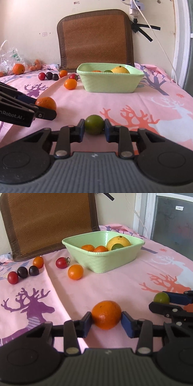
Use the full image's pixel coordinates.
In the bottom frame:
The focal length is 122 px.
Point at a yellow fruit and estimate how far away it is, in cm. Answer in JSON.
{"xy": [118, 242], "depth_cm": 27.0}
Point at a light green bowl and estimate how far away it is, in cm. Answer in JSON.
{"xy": [113, 262], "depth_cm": 24.9}
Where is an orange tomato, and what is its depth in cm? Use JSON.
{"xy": [75, 272], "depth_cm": 22.5}
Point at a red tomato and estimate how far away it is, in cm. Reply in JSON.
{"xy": [61, 262], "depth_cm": 26.0}
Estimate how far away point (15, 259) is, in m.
0.34
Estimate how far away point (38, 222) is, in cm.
35.9
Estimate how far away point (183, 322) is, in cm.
11.7
